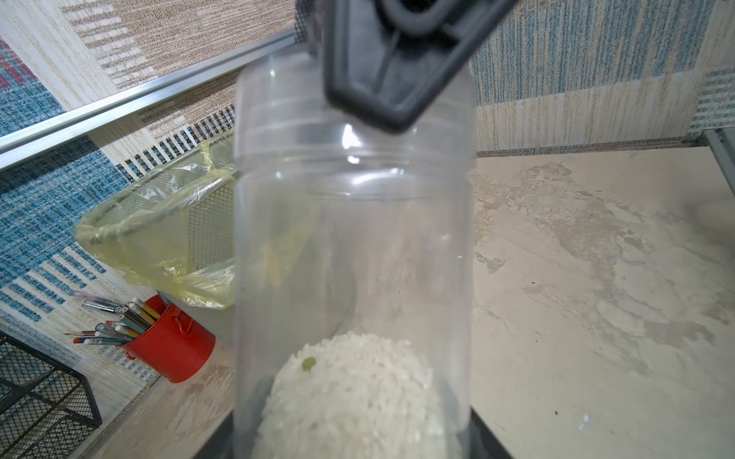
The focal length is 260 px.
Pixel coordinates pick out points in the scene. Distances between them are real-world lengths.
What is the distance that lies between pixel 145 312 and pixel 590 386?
59.6 centimetres

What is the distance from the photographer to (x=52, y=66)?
1.174ft

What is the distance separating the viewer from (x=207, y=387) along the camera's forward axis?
0.408 metres

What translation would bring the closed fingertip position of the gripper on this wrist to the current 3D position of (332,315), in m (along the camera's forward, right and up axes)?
(-0.031, -0.006, 0.029)

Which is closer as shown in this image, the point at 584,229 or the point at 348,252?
the point at 348,252

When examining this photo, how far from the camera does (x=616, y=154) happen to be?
44.2 centimetres

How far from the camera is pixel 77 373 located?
413 millimetres

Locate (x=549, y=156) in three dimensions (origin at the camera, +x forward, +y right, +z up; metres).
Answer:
(0.496, 0.375, 0.120)

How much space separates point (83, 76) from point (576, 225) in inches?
29.95

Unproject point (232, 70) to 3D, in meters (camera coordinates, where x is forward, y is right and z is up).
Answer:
(0.538, -0.257, 0.297)

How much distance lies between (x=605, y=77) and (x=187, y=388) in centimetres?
88.8

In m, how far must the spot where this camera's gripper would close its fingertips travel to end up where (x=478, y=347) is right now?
0.279

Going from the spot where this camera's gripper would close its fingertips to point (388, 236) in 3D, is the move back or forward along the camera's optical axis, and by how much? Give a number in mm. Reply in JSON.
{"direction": "back", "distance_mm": 30}

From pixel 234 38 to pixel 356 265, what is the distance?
657mm

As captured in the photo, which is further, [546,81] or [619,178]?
[546,81]

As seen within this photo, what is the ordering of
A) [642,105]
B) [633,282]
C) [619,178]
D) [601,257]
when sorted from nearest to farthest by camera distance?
1. [633,282]
2. [601,257]
3. [619,178]
4. [642,105]

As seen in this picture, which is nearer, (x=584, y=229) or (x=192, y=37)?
(x=584, y=229)

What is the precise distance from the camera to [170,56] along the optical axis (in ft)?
1.506

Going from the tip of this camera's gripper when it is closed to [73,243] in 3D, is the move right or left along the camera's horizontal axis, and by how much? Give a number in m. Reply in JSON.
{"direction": "left", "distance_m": 0.436}

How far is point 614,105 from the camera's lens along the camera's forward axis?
1.581 feet

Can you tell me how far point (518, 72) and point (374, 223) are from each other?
64.6cm

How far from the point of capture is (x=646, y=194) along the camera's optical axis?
379 millimetres

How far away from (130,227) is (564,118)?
2.400 ft

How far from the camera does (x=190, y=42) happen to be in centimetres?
48.0

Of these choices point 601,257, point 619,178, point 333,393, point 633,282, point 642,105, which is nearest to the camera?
point 333,393

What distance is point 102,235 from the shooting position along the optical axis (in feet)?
0.822

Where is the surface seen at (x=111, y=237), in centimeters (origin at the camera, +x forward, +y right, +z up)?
(24.7, -23.3, -1.4)
